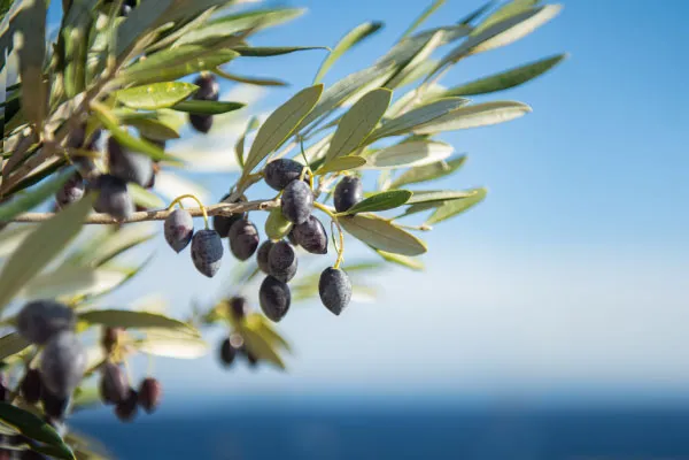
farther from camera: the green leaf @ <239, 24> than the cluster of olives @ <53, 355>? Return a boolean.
true
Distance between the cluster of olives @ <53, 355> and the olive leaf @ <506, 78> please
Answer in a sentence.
The distance of the cluster of olives @ <53, 355> from the olive leaf @ <506, 78> is about 9.6 inches.
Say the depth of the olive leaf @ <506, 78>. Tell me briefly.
The olive leaf @ <506, 78> sits 18.6 inches from the camera.
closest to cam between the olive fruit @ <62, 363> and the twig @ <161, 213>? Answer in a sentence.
Of the twig @ <161, 213> and the olive fruit @ <62, 363>, the one nearer the lens is the olive fruit.
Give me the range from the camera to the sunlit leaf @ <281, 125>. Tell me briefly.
The sunlit leaf @ <281, 125> is at a depth of 16.2 inches.
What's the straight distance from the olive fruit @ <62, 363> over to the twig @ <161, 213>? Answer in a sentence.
The straight-line distance between the olive fruit @ <62, 363> and the twig @ <161, 213> is 3.7 inches.
